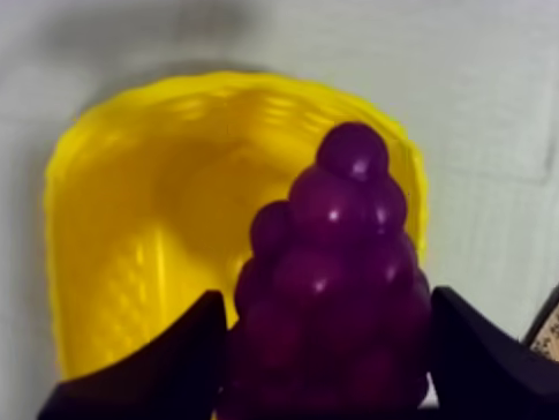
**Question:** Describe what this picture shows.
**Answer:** A gripper with dark fingers holds a bunch of toy-like grapes over a basket on a pale surface.

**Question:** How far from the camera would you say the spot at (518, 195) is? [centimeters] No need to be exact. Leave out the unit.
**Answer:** 31

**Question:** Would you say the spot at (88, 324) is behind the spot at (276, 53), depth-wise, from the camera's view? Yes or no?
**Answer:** No.

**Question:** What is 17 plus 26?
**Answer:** 17 plus 26 is 43.

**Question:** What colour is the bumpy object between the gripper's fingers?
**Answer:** It is purple.

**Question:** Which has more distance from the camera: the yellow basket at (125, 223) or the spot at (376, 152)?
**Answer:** yellow basket at (125, 223)

